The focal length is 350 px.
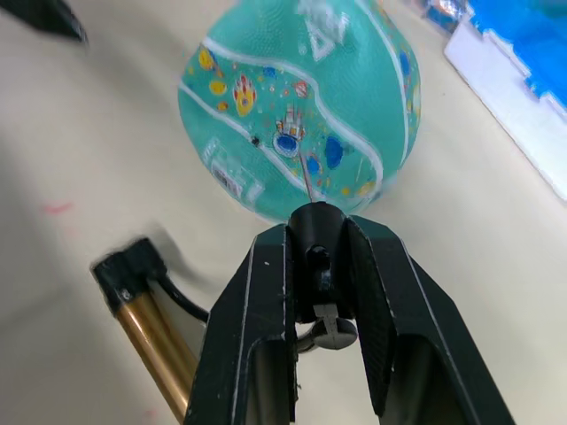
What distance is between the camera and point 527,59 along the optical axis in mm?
364

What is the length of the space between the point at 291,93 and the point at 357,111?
0.172 ft

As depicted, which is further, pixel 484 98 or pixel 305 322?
pixel 484 98

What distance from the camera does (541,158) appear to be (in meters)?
0.373

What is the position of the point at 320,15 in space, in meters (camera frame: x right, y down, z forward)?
(0.022, -0.120, 0.212)

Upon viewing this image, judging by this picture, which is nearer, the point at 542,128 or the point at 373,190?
the point at 373,190

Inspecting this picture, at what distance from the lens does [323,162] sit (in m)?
0.231

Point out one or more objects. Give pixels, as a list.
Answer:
- thin needle [306,177]

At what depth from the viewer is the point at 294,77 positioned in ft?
0.784

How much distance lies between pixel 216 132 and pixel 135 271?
4.53 inches

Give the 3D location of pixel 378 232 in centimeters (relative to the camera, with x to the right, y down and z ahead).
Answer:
(2.3, 0.5, 8.5)

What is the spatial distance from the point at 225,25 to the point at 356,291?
23.2cm

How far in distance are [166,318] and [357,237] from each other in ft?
0.615

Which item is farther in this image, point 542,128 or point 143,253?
point 542,128

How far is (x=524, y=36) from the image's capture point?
0.373 meters

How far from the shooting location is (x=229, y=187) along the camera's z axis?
257 millimetres

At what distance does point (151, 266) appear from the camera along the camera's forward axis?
25.0cm

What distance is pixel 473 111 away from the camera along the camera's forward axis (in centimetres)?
42.0
